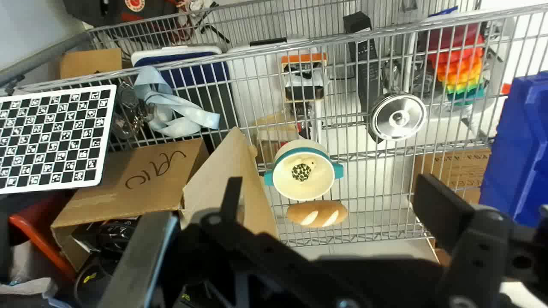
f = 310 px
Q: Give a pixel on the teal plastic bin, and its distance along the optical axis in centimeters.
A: not in this picture
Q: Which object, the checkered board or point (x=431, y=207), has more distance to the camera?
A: the checkered board
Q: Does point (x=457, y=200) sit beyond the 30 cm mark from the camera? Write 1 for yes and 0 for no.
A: 0
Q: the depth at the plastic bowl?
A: 70.5 cm
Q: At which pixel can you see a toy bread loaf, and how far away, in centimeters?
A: (x=316, y=214), 76.5 cm
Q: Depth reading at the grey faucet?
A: no grey faucet visible
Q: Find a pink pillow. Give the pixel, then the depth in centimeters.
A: no pink pillow in view
